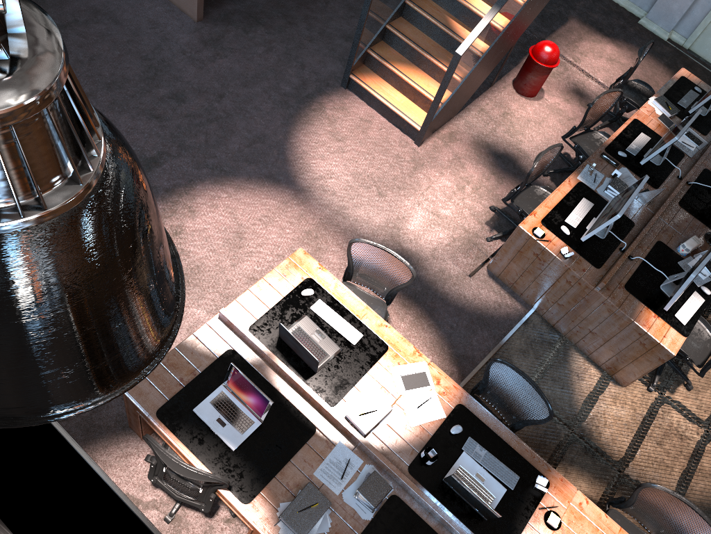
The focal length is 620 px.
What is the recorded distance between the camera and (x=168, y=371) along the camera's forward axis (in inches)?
164

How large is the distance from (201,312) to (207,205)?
115cm

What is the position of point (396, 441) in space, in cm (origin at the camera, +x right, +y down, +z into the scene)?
(28, 121, 428)

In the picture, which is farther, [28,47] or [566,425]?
[566,425]

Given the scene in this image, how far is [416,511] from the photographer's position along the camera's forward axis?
4.05m

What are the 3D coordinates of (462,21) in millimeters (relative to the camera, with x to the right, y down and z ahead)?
(1204, -2773, 6957)

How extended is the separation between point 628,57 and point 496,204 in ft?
13.6

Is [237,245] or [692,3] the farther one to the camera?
[692,3]

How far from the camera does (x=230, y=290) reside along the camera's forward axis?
17.8 feet

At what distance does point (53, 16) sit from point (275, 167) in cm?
304

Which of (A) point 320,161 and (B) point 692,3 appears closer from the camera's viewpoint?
(A) point 320,161

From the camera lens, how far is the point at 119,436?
4.56 m

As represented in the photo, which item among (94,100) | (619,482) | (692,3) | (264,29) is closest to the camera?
(619,482)

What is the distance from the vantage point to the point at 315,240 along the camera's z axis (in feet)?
19.5

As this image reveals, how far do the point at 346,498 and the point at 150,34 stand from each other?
554 centimetres

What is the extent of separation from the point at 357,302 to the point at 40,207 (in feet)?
13.7

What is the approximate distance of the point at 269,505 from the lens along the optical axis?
3.85 metres

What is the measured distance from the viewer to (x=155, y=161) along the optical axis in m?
6.00

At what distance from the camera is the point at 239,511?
3.81 metres

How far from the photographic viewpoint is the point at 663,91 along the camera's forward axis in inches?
295

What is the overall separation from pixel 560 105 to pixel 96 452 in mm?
6767

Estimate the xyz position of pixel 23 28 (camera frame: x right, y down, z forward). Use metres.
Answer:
(-0.33, -0.23, 0.61)

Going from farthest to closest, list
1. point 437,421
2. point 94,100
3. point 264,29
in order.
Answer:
point 264,29, point 94,100, point 437,421
